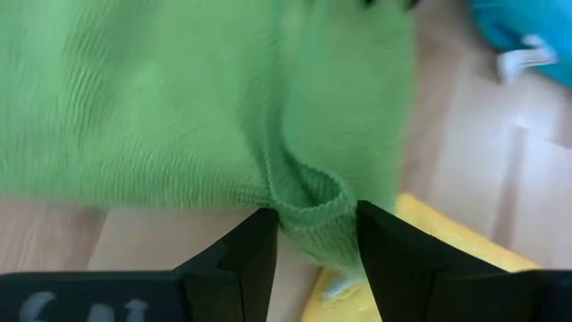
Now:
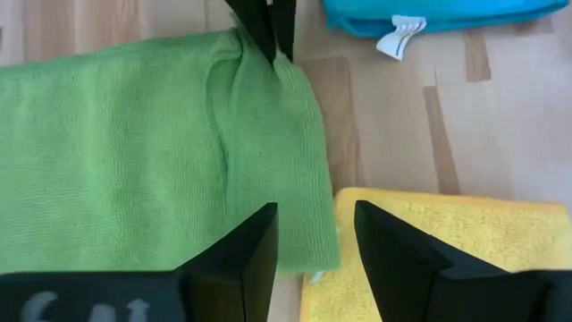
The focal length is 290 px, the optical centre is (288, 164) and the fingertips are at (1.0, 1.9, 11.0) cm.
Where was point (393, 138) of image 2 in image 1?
[471, 165]
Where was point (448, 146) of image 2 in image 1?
[513, 204]
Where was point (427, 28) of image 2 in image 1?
[547, 69]
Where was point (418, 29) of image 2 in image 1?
[543, 65]
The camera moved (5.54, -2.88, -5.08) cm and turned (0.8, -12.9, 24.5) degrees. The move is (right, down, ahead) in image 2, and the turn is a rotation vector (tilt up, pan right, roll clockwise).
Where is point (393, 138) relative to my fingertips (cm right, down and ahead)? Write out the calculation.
Same point in image 1: (471, 165)
Lens distortion: small
Corrected for the turn = (471, 165) rotated by (-0.8, 12.9, -24.5) degrees = (557, 64)
Disparity in x = 557 - 393 = 164 px
Pixels from centre = 557 - 288 = 269 px
Depth = (focal length * move right - pixels from centre * move ahead) / disparity = (290 * 5.54 - 269 * (-5.08)) / 164 = (1606.6 - (-1366.52)) / 164 = 2973.12 / 164 = 18.1 cm
Right of the camera = (x - centre x) * depth / focal length = (393 - 288) * 18.1 / 290 = 6.6 cm
Down from the camera = (y - centre y) * depth / focal length = (138 - 164) * 18.1 / 290 = -1.6 cm
From the fingertips = (right, down, depth) - fingertips = (6.6, -1.6, 18.1) - (1.0, 1.9, 11.0) = (5.6, -3.5, 7.1) cm
Between the fingers? no
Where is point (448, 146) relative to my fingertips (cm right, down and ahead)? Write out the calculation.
Same point in image 1: (513, 204)
Lens distortion: small
Corrected for the turn = (513, 204) rotated by (-0.8, 12.9, -24.5) degrees = (637, 81)
Disparity in x = 637 - 448 = 189 px
Pixels from centre = 637 - 288 = 349 px
Depth = (focal length * move right - pixels from centre * move ahead) / disparity = (290 * 5.54 - 349 * (-5.08)) / 189 = (1606.6 - (-1772.92)) / 189 = 3379.52 / 189 = 17.9 cm
Right of the camera = (x - centre x) * depth / focal length = (448 - 288) * 17.9 / 290 = 9.9 cm
Down from the camera = (y - centre y) * depth / focal length = (146 - 164) * 17.9 / 290 = -1.1 cm
From the fingertips = (right, down, depth) - fingertips = (9.9, -1.1, 17.9) - (1.0, 1.9, 11.0) = (8.9, -3.0, 6.9) cm
Between the fingers? no
